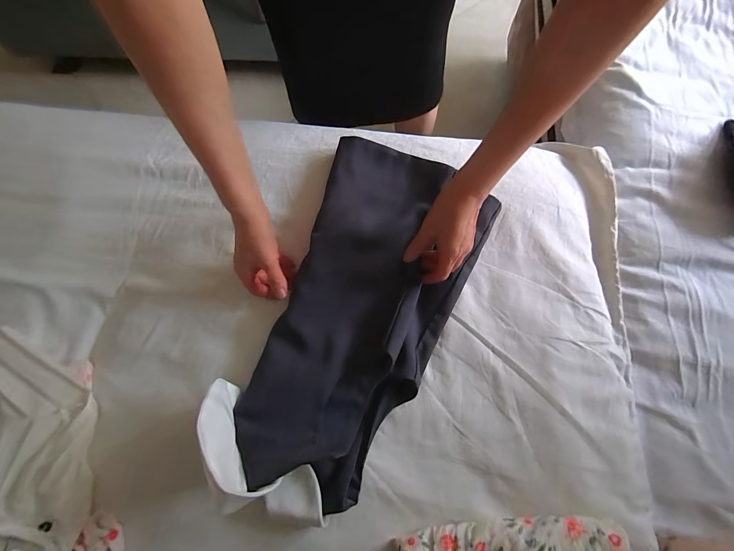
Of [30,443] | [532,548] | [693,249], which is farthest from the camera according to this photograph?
[693,249]

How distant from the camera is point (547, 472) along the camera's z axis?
1.236ft

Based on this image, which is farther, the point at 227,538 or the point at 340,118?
the point at 340,118

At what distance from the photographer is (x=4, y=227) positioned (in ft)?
1.768

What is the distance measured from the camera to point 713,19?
592 millimetres

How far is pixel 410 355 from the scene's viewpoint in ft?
1.326

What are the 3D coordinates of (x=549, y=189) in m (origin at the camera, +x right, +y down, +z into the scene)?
(0.290, -0.136, 0.501)

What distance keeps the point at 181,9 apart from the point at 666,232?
2.189 ft

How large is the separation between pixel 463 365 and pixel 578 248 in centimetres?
26.0

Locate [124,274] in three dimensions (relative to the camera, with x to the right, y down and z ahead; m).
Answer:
(-0.381, -0.001, 0.497)

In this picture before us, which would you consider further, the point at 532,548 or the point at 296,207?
the point at 296,207

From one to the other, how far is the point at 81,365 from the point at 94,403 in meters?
0.079

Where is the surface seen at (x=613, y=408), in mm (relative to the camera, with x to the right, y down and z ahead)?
(316, 170, 404)

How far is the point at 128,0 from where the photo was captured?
0.249m

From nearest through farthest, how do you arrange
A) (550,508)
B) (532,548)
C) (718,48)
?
1. (532,548)
2. (550,508)
3. (718,48)

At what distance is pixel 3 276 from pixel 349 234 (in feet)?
1.777

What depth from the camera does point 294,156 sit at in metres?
0.519

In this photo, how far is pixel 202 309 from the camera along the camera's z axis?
46.7 centimetres

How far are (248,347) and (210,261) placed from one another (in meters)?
0.153

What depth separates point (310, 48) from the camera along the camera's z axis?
1.648 feet

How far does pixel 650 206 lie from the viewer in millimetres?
494

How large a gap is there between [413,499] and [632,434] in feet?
0.949
